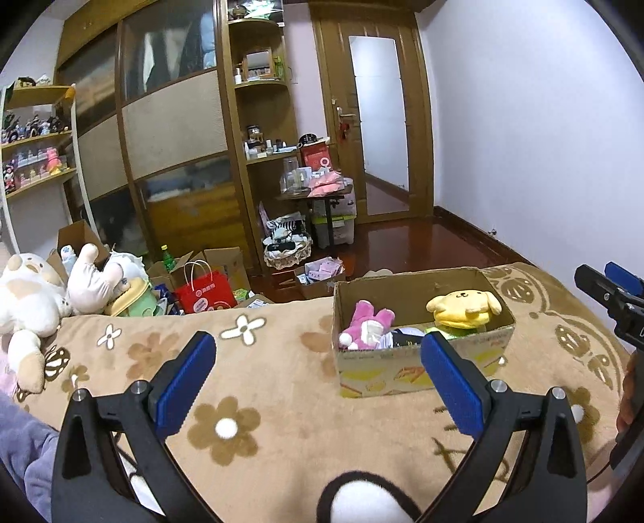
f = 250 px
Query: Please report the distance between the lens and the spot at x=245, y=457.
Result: That's 240mm.
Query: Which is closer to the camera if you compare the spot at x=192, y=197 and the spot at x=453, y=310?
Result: It's the spot at x=453, y=310.
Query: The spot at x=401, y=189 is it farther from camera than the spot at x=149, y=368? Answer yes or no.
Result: yes
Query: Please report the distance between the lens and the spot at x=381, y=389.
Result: Close to 297mm.
